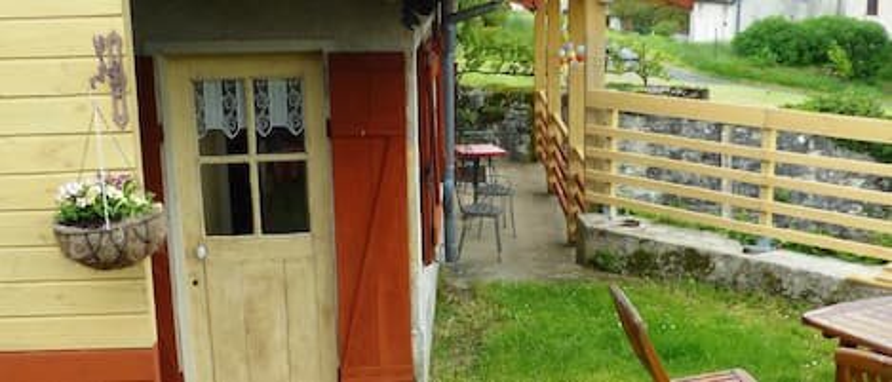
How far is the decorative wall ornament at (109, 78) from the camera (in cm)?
311.3
